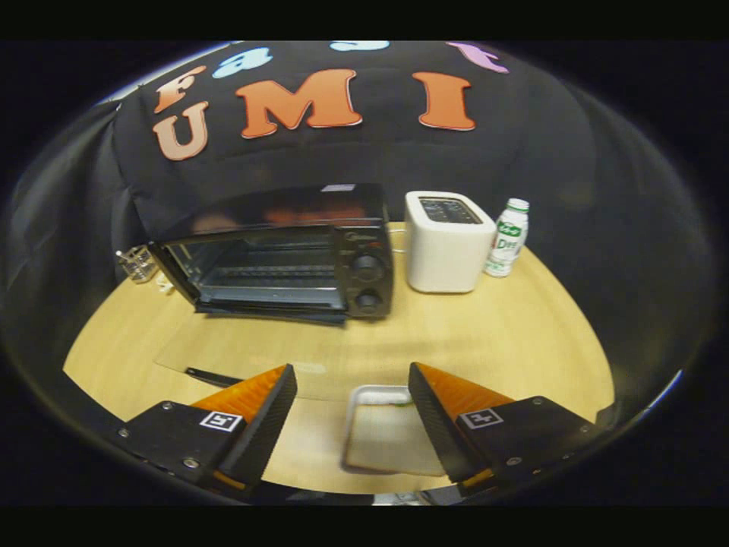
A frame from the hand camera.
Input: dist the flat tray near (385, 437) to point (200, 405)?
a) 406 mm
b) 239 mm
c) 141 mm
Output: b
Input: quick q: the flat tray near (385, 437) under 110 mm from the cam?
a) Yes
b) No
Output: b
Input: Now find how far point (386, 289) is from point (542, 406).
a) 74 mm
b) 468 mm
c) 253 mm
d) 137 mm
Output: c
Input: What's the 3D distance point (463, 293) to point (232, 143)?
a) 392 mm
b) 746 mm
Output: b
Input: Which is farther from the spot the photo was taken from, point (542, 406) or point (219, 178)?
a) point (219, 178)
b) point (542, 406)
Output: a
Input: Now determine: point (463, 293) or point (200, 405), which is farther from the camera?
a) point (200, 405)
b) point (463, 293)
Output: b
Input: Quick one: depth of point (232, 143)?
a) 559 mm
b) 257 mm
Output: a
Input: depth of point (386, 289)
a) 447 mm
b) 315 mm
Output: b
